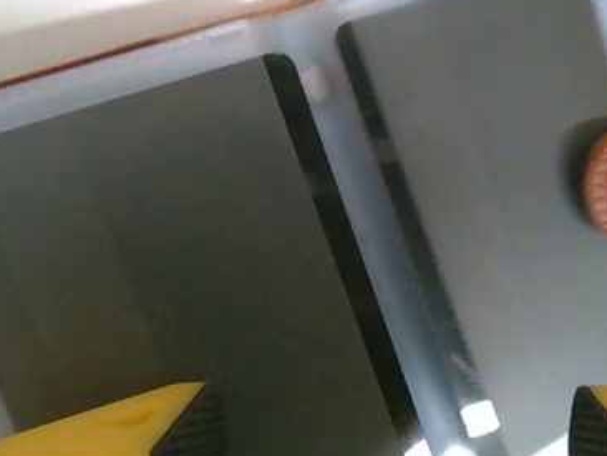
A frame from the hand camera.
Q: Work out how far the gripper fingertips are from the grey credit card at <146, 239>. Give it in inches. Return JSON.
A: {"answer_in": 1.7}
